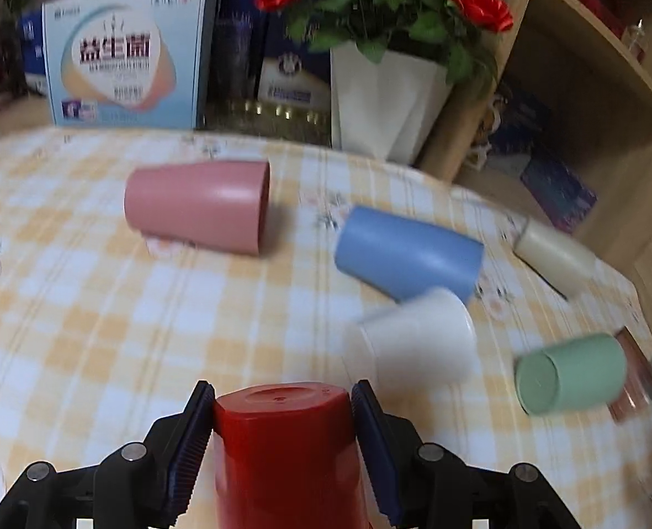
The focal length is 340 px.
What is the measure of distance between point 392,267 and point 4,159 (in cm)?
49.3

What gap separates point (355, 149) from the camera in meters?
0.442

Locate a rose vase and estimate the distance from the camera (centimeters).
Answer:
(386, 98), 36.7 centimeters

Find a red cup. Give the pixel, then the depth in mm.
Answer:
(289, 491), 82 mm

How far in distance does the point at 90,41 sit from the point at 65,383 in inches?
18.89

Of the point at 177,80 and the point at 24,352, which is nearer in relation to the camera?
the point at 24,352

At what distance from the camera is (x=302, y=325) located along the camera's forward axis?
23.1 cm

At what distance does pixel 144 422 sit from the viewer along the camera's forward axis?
153 mm

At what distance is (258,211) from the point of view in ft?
0.718

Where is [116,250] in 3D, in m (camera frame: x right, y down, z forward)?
(-0.164, -0.015, 0.232)

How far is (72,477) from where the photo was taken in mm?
53

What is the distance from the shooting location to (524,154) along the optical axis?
0.680m

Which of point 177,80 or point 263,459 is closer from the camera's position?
point 263,459

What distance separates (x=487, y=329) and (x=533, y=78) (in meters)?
0.693

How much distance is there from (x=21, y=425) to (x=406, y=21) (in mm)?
442

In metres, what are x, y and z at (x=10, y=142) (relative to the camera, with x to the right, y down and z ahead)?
(-0.452, -0.203, 0.315)

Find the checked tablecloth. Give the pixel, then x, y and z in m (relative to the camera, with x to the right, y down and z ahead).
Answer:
[62,319], at (-0.176, 0.033, 0.177)

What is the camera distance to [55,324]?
0.173 meters

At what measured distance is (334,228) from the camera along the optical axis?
12.54 inches
